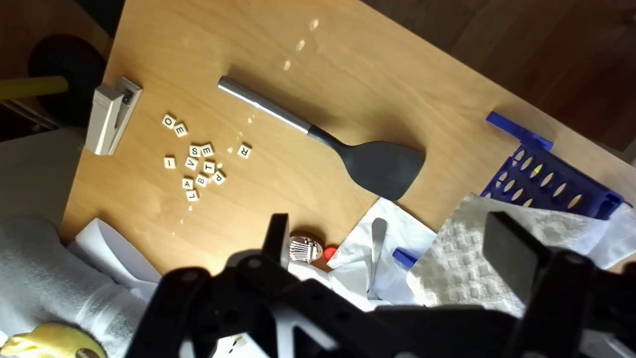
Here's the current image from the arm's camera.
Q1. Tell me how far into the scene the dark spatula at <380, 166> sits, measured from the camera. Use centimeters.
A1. About 55.5 centimeters

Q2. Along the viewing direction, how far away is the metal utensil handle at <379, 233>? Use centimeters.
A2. About 61.7 centimeters

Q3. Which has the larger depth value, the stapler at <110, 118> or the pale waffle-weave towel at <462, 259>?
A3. The stapler

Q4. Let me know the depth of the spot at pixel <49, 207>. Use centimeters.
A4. About 100.6 centimeters

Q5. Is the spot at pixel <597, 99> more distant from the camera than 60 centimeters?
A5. Yep

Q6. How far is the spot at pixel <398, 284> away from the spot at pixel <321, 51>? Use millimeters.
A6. About 407 millimeters

